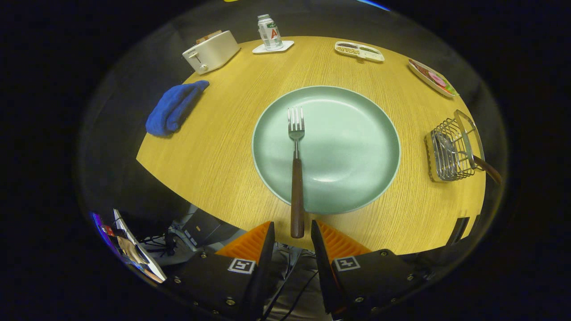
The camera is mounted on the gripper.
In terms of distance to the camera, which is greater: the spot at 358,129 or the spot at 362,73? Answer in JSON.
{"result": "spot at 362,73"}
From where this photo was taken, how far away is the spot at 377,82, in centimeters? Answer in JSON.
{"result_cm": 23.5}
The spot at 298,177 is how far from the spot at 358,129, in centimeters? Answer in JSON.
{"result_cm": 12.9}
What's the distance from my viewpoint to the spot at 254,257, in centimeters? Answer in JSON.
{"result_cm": 8.2}
